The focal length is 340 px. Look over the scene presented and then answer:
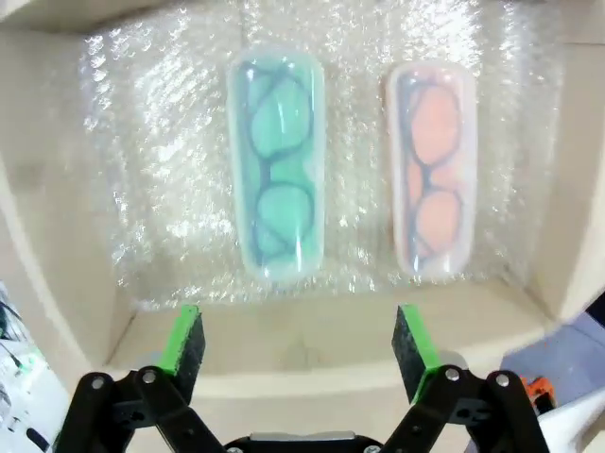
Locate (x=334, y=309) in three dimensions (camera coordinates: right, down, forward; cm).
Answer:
(2.5, 6.0, 26.6)

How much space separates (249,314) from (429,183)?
0.171 metres

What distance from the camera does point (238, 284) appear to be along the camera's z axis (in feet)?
0.910

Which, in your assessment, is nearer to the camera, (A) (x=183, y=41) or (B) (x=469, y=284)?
(A) (x=183, y=41)

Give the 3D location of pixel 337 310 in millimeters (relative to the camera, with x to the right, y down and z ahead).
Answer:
(27, 61, 265)

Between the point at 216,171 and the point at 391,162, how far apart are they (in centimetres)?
12.9

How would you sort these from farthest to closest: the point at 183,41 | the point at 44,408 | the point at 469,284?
the point at 44,408 > the point at 469,284 > the point at 183,41

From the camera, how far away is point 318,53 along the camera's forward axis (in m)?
0.211

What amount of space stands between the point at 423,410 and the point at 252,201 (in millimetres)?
178

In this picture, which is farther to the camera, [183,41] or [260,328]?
[260,328]

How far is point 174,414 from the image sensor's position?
7.8 cm

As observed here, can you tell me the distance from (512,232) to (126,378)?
28.4 cm

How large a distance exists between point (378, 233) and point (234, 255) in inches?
4.53

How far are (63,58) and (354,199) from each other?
0.795 feet

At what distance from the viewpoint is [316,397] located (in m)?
0.359

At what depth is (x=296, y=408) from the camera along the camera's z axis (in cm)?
36.8

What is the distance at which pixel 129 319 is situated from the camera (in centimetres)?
26.2

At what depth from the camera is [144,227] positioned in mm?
258

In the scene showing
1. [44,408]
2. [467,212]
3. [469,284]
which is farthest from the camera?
[44,408]

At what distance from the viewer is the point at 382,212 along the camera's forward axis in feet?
0.851

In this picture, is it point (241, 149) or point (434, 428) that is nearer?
point (434, 428)

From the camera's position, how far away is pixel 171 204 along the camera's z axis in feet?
0.826

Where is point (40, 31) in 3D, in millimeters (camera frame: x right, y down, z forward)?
(-169, -130, 144)
